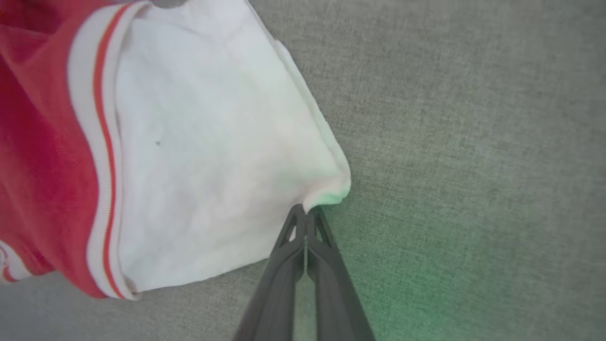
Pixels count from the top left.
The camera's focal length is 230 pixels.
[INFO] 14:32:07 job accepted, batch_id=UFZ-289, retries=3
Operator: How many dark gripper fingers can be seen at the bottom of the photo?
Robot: Two
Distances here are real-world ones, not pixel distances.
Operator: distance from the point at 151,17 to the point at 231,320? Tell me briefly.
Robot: Around 15.0 cm.
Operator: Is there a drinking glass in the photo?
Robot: No
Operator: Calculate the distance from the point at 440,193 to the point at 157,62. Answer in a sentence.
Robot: I'd say 13.8 cm.
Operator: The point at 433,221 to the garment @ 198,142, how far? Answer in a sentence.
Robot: I'd say 10.8 cm.
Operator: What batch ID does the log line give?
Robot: The batch ID is UFZ-289.
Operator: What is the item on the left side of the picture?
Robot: A piece of red and white cloth
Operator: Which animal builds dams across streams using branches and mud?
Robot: The beaver
